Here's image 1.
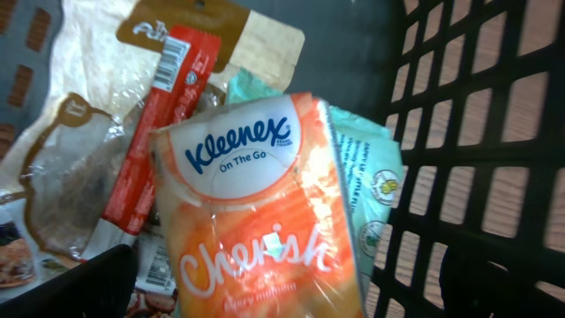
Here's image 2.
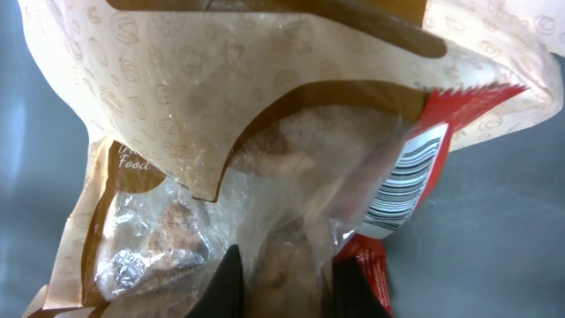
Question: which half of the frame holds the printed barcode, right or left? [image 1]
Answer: left

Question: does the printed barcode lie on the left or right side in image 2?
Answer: right

